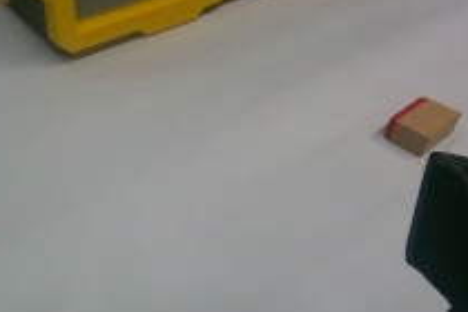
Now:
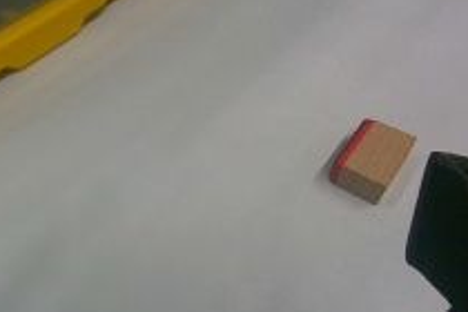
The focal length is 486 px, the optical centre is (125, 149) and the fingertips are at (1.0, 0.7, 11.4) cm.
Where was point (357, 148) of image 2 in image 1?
[411, 112]
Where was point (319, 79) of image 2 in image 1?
[387, 72]
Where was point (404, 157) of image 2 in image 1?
[449, 124]
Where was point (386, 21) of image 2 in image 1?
[452, 43]
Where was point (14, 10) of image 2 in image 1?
out of view
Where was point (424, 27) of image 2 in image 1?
out of view
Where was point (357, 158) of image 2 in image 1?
[410, 118]
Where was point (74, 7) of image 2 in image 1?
out of view
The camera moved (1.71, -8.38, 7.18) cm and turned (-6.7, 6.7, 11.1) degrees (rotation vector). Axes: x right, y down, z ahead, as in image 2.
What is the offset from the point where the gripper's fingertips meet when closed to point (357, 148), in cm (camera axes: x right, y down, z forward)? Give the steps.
Match in image 1: (411, 112)
Lens distortion: small
With the camera's turn undone = (411, 112) rotated by (6.7, -6.7, -11.1) degrees = (327, 11)
Shift in y = 11 - 148 = -137 px
Pixels from centre = 11 - 149 = -138 px
Depth = (focal length × move down - pixels from centre × move ahead) / shift = (486 × (-8.38) - (-138) × 7.18) / (-137) = (-4072.68 - (-990.84)) / (-137) = -3081.84 / (-137) = 22.5 cm
Right of the camera = (x - centre x) × depth / focal length = (357 - 125) × 22.5 / 486 = 10.7 cm
Down from the camera = (y - centre y) × depth / focal length = (148 - 149) × 22.5 / 486 = 0.0 cm
Offset = (right, down, depth) - fingertips = (10.7, 0.0, 22.5) - (1.0, 0.7, 11.4) = (9.7, -0.7, 11.1) cm
Is that point where the fingertips would close? no
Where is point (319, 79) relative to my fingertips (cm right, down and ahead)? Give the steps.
Match in image 1: (387, 72)
Lens distortion: small
With the camera's turn undone = (387, 72) rotated by (6.7, -6.7, -11.1) degrees = (300, -25)
Shift in y = -25 - 79 = -104 px
Pixels from centre = -25 - 149 = -174 px
Depth = (focal length × move down - pixels from centre × move ahead) / shift = (486 × (-8.38) - (-174) × 7.18) / (-104) = (-4072.68 - (-1249.32)) / (-104) = -2823.36 / (-104) = 27.1 cm
Right of the camera = (x - centre x) × depth / focal length = (319 - 125) × 27.1 / 486 = 10.8 cm
Down from the camera = (y - centre y) × depth / focal length = (79 - 149) × 27.1 / 486 = -3.9 cm
Offset = (right, down, depth) - fingertips = (10.8, -3.9, 27.1) - (1.0, 0.7, 11.4) = (9.8, -4.6, 15.7) cm
Is that point where the fingertips would close? no
